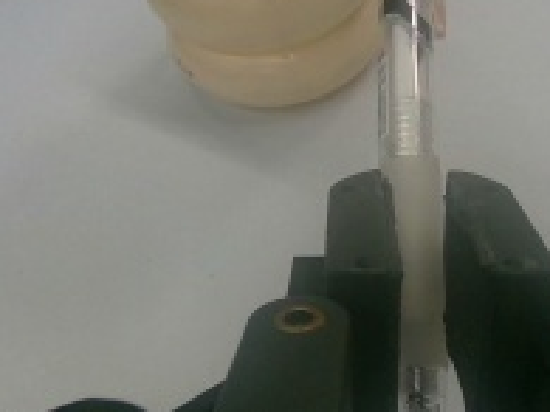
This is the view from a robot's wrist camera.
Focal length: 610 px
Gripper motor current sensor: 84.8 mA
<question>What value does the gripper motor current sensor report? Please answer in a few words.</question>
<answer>It reports 84.8 mA.</answer>
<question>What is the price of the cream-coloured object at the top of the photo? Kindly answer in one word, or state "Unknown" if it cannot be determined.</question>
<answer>Unknown</answer>
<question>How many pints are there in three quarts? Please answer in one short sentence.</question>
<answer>There are six pints in three quarts.</answer>
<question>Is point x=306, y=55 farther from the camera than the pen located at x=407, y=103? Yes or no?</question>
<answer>yes</answer>
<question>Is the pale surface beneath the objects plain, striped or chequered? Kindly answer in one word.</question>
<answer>Plain</answer>
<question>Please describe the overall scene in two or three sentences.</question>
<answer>Two dark gripper jaws hold a slender, translucent pen upright on the right side of the view. Behind it, a rounded, cream-coloured object rests on a plain, pale surface. The image is slightly blurred and softly lit.</answer>
